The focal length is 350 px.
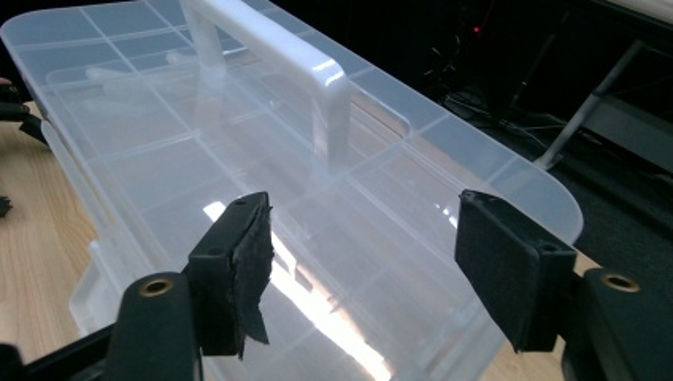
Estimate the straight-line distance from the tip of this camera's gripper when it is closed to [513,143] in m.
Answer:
1.765

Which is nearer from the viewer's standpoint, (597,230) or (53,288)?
(53,288)

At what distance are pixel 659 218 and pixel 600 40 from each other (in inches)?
31.00

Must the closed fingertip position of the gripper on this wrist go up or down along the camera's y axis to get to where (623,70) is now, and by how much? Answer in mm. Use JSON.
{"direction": "up", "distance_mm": 428}

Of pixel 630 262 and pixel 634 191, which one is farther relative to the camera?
pixel 634 191

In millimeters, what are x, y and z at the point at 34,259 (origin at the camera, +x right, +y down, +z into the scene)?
(-258, 59, 293)

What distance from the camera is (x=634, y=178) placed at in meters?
1.576

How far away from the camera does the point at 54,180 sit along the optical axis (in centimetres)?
35.3

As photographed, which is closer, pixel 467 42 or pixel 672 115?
pixel 672 115

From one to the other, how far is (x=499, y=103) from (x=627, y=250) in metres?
0.816

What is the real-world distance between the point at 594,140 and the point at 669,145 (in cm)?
49.6

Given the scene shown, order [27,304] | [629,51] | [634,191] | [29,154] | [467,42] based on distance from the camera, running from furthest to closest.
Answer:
[467,42]
[634,191]
[629,51]
[29,154]
[27,304]

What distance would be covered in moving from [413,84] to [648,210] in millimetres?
1127

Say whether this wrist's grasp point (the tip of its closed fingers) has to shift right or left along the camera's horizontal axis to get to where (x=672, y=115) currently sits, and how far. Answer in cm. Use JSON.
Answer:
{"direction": "right", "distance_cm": 125.8}

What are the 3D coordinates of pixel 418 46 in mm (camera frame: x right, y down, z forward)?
(359, -626, 1502)

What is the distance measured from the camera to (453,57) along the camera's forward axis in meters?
1.756

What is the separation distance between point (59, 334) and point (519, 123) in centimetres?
195.2

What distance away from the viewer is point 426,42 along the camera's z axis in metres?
1.471

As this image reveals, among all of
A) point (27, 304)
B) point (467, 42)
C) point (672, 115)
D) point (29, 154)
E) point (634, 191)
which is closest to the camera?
point (27, 304)

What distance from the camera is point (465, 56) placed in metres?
1.815

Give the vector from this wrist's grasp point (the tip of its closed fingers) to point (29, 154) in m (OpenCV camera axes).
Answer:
(-0.342, -0.045, 0.260)

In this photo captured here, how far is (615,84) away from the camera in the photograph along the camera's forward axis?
1285 mm

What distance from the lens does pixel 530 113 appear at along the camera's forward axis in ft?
6.044

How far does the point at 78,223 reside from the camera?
322 mm

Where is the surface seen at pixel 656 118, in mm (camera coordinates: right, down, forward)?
(1133, -255, 1213)

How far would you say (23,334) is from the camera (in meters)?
0.253

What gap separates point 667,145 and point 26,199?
1721 millimetres
